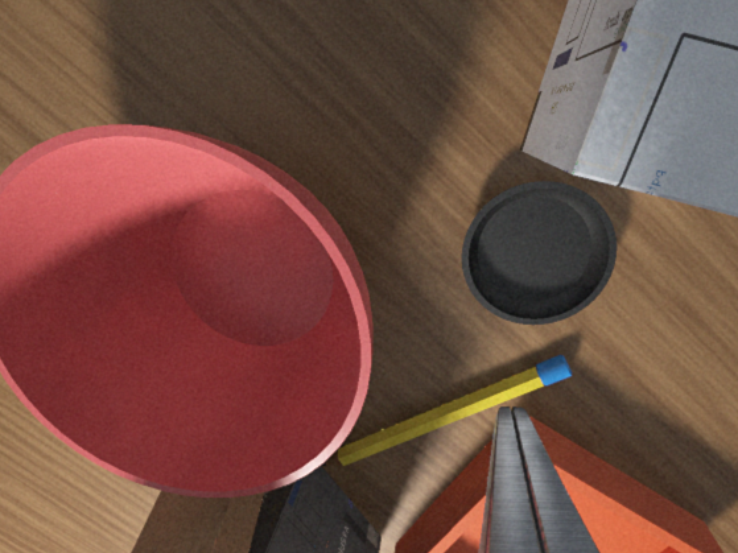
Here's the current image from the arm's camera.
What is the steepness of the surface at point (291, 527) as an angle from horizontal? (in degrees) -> 90°
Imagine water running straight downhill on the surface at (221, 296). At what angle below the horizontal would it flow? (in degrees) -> 0°
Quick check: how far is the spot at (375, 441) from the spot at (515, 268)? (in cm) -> 10.6cm
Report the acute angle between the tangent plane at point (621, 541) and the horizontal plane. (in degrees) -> 0°
